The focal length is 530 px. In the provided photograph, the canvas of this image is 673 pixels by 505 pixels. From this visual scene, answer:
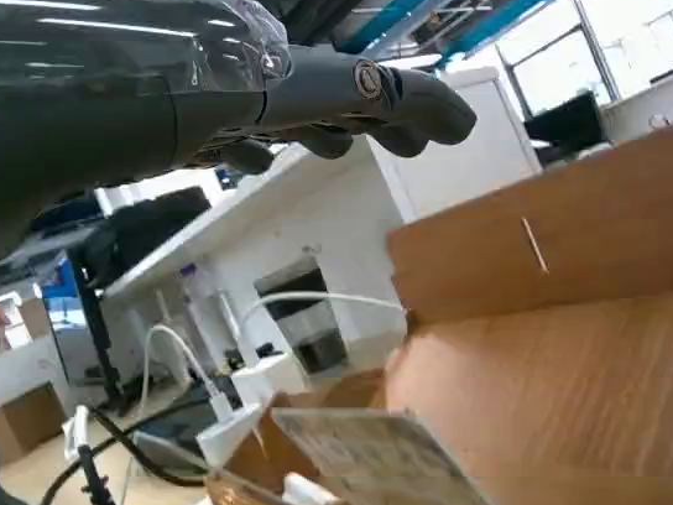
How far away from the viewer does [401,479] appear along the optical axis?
0.11 metres

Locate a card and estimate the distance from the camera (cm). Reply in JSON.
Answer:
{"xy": [402, 483], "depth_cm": 10.9}

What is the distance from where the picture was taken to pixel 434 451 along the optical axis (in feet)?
0.30

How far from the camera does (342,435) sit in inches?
4.41

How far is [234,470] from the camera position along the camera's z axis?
24.7 centimetres

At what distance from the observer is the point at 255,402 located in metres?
0.35
